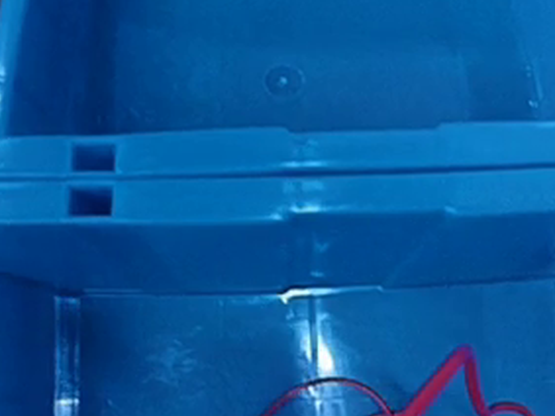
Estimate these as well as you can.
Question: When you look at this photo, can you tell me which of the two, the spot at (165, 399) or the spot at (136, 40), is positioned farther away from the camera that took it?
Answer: The spot at (136, 40) is the farther one.

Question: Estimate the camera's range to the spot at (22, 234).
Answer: It's 0.162 metres away.

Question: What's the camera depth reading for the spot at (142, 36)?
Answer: It's roughly 0.285 metres from the lens.

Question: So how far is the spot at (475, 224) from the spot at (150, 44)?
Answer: Just about 0.180 metres.

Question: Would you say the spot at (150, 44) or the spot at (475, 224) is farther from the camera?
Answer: Probably the spot at (150, 44).

